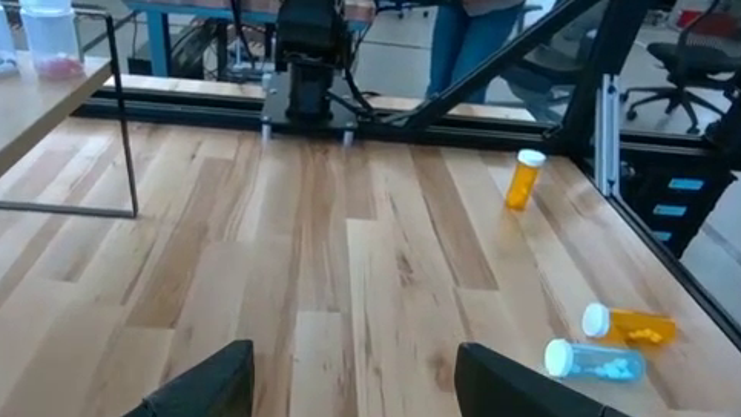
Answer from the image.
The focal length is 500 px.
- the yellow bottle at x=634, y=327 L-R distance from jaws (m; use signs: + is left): -0.235
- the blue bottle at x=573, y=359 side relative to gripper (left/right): right
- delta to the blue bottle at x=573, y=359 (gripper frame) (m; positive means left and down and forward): -0.167, 0.115, 0.211
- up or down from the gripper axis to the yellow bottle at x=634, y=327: down
